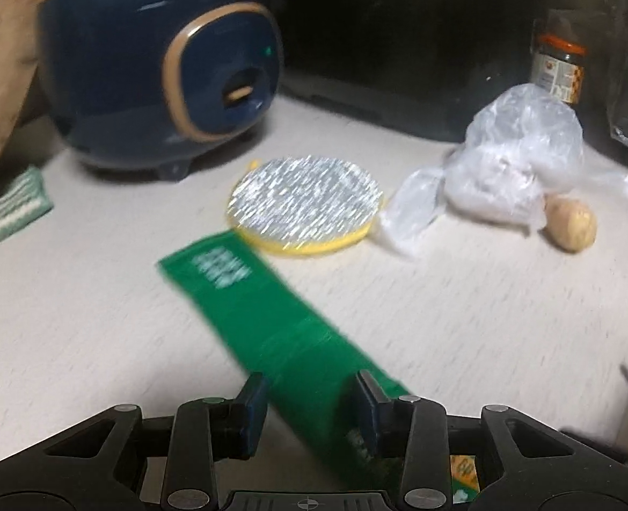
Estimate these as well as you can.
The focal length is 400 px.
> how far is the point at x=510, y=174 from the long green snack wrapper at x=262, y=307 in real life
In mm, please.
208 millimetres.
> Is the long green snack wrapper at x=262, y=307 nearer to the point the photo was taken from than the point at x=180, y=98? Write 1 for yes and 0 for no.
1
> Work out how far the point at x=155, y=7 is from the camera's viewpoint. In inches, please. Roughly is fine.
8 inches.
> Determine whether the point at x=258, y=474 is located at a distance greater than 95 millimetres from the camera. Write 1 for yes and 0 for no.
1
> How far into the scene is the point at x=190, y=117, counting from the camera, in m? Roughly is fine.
0.27 metres.
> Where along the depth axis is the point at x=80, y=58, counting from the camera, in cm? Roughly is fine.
23 centimetres.
